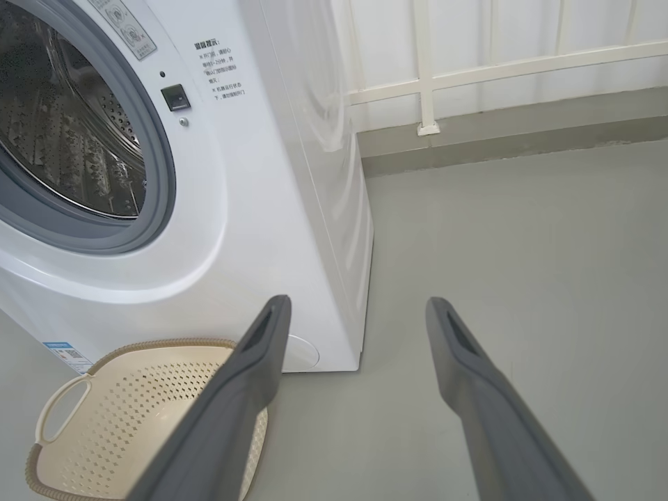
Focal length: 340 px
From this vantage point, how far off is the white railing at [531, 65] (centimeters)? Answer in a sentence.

The white railing at [531, 65] has a depth from the camera of 94.0 centimeters.

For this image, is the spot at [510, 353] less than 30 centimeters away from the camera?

no

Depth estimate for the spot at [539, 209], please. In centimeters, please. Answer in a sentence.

The spot at [539, 209] lies at roughly 76.0 centimeters from the camera.

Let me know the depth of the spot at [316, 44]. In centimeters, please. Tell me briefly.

The spot at [316, 44] sits 43.8 centimeters from the camera.

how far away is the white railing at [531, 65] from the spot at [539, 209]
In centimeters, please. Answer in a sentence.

Measured point to point, the spot at [539, 209] and the white railing at [531, 65] are 48.5 centimeters apart.

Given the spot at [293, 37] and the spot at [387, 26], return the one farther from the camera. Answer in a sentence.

Of the spot at [293, 37] and the spot at [387, 26], the more remote from the camera is the spot at [387, 26].

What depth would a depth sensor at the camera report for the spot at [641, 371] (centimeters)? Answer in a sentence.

The estimated depth of the spot at [641, 371] from the camera is 42.0 centimeters.

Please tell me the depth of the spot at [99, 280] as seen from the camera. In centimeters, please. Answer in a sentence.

The spot at [99, 280] appears at a camera distance of 50.1 centimeters.

